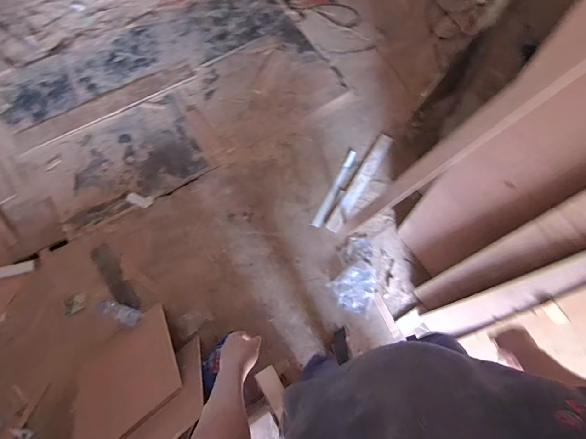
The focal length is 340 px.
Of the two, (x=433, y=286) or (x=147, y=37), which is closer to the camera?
(x=433, y=286)

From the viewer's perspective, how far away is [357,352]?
55.61 inches

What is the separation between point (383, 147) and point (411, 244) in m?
0.551

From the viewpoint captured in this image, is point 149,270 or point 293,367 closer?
point 293,367

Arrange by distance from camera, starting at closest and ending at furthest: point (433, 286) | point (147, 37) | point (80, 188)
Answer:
1. point (433, 286)
2. point (80, 188)
3. point (147, 37)

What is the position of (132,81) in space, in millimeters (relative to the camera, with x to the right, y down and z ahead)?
(-927, -804, 2043)

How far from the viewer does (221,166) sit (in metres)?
1.797

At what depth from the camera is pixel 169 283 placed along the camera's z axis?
162.4cm

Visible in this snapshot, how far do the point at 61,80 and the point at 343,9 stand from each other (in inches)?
68.70

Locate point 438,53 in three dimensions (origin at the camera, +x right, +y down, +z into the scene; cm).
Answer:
(88.0, -100.4, 197.7)

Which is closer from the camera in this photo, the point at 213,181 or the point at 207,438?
the point at 207,438

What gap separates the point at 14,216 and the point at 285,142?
139.7cm

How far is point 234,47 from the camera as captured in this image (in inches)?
79.06

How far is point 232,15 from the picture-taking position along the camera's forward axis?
2.221m

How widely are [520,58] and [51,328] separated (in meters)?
2.212

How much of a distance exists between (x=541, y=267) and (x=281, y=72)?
65.88 inches

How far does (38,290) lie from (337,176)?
5.070 ft

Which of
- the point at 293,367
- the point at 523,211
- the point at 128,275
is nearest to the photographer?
the point at 523,211

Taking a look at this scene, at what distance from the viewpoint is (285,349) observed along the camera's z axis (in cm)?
148.5

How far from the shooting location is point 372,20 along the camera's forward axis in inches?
80.60

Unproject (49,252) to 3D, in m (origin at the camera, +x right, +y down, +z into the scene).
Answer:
(-1.182, 0.161, 1.747)

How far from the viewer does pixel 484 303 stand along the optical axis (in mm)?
1106

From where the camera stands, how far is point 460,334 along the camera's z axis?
3.989 ft
